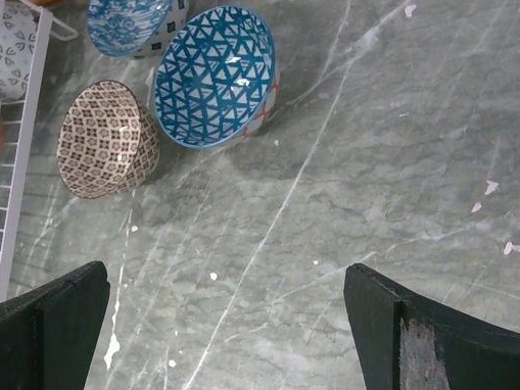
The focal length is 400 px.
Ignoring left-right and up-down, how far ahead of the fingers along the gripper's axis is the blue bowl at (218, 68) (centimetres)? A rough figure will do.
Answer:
26 cm along the approach axis.
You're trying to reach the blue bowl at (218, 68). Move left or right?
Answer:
Left, judging by the image.
